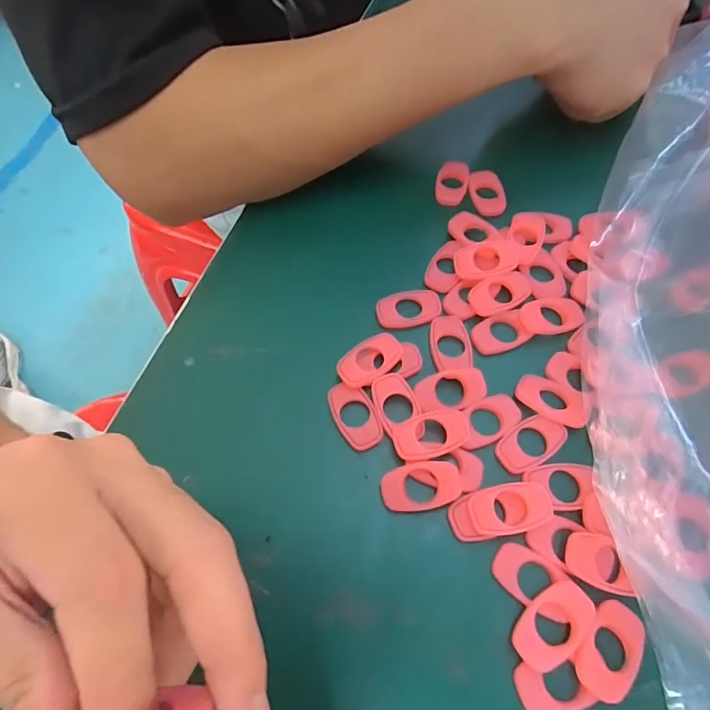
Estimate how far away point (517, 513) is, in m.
0.18
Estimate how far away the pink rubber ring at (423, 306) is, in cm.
22.7
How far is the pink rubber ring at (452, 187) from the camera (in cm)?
26.2
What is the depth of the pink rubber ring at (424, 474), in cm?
18.6
